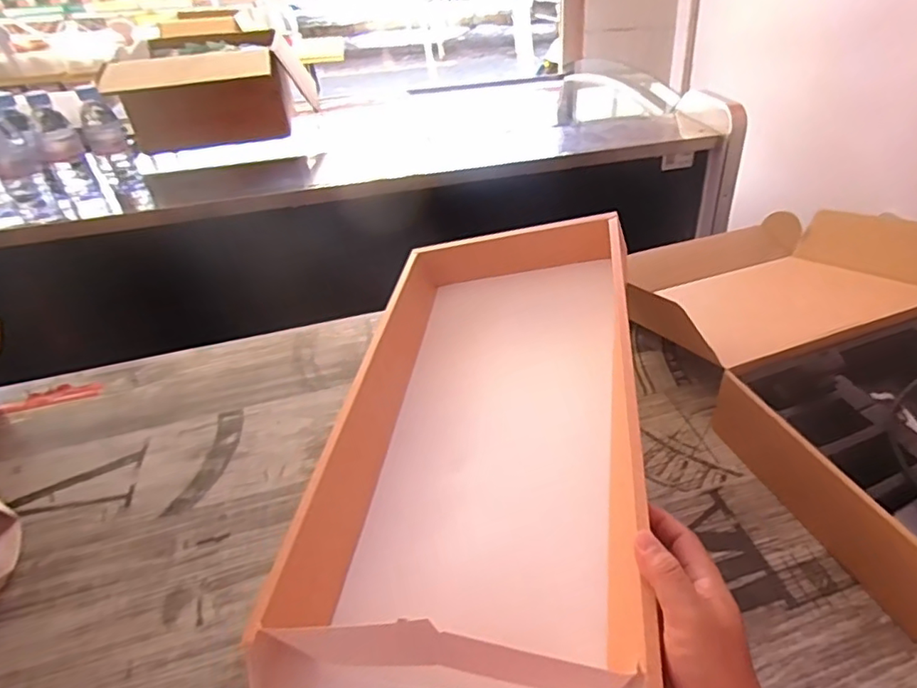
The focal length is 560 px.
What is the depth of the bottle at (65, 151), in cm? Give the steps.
Endpoints: (38, 91), (79, 199)
Real size ~ 20.8 cm
Size in the image = sqrt((79 - 38)**2 + (199 - 91)**2) = 116 px
Depth = focal length * real size / size in the image = 560 * 20.8 / 116 = 100.4 cm
